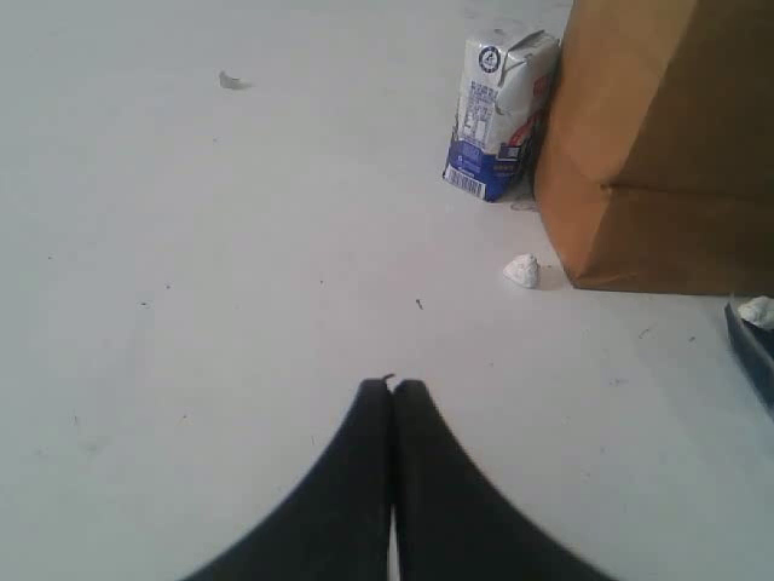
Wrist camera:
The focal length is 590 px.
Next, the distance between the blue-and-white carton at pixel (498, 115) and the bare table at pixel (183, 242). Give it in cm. 20.2 centimeters
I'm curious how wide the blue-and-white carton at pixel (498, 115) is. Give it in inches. 2.0 inches
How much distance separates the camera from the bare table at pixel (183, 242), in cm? 34.6 centimeters
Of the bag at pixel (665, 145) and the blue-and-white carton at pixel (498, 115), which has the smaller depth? the bag
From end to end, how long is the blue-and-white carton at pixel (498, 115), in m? 0.106 meters
